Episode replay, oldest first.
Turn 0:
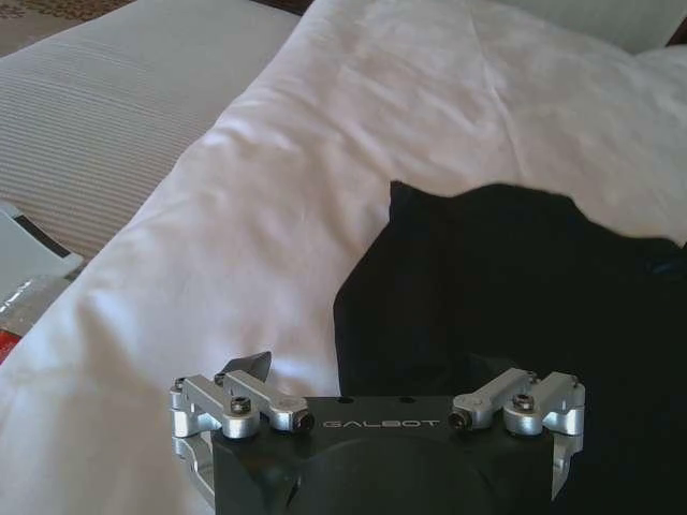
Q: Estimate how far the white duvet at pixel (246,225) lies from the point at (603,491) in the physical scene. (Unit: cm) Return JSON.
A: {"result_cm": 24.4}
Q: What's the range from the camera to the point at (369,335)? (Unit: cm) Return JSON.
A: {"result_cm": 23.5}
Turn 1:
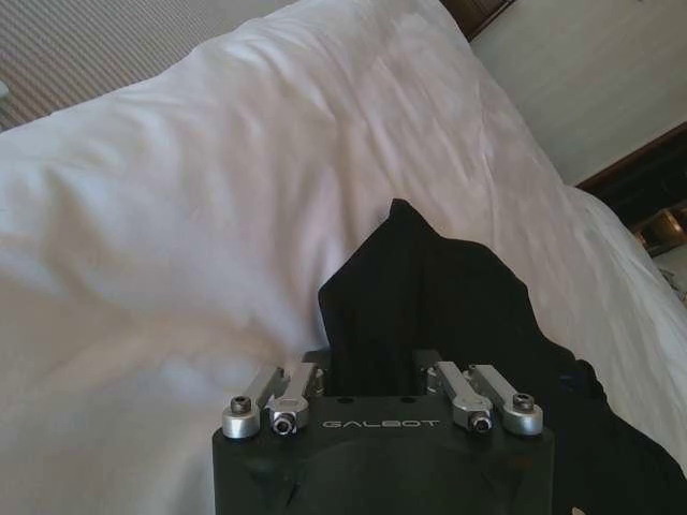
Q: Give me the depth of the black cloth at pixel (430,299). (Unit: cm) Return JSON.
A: {"result_cm": 29.7}
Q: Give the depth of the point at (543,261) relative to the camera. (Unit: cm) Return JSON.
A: {"result_cm": 59.4}
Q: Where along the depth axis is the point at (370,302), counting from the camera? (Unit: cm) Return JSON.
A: {"result_cm": 24.3}
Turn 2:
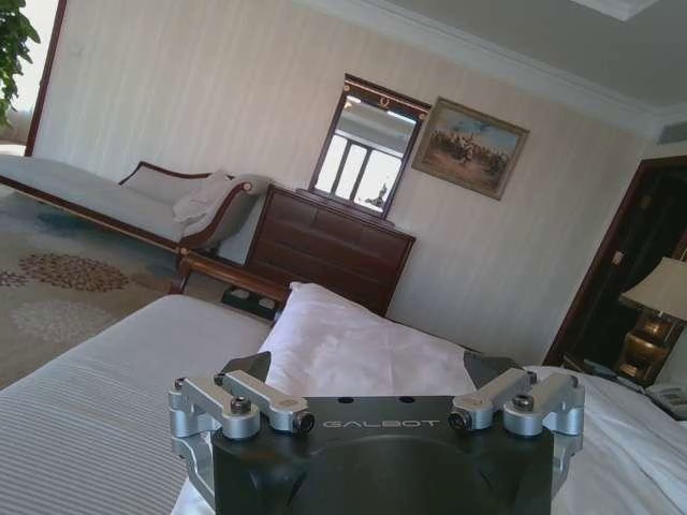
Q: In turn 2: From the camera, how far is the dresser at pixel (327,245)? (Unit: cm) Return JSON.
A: {"result_cm": 318.9}
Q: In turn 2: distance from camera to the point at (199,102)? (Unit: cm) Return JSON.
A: {"result_cm": 349.2}
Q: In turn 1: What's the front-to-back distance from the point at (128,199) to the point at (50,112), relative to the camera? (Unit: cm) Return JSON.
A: {"result_cm": 18.3}
